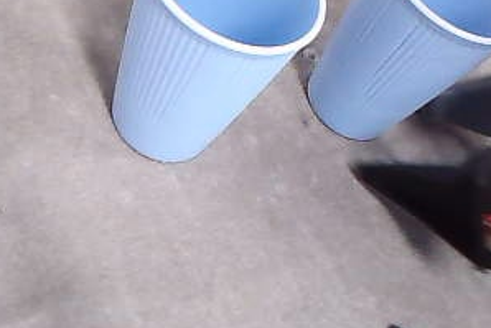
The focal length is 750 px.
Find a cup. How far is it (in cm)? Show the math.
Location: (228, 4)
Endpoints: (128, 21), (293, 53)
Span in the image = sqrt((293 - 128)^2 + (53 - 21)^2) = 168 px
Real span: about 7.7 cm
Distance from the camera = focal length * real span / span in the image = 750 * 7.7 / 168 = 34.4 cm
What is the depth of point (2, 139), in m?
0.371
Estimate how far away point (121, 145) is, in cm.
39.3
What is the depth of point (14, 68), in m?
0.395
